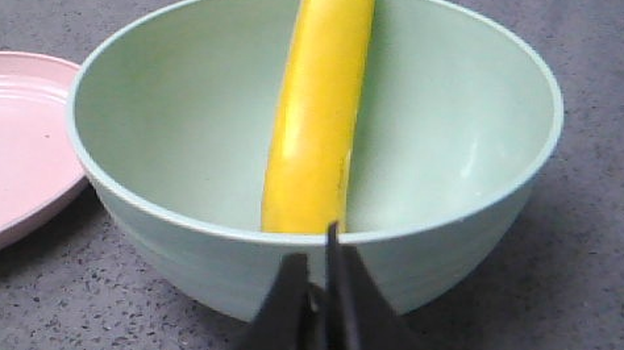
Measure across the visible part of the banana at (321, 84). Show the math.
Real size ≈ 3.8 cm
Edges: (283, 79), (361, 90)
Apparent size = √((361 − 283)² + (90 − 79)²) = 79 px
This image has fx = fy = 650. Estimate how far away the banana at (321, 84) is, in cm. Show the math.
Depth = focal length × real size ÷ apparent size = 650 × 3.8 ÷ 79 = 31.3 cm
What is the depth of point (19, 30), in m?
0.527
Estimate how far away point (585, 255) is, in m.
0.322
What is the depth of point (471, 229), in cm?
21.5
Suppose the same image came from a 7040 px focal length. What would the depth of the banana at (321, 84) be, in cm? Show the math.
Depth = focal length × real size ÷ apparent size = 7040 × 3.8 ÷ 79 = 338.6 cm
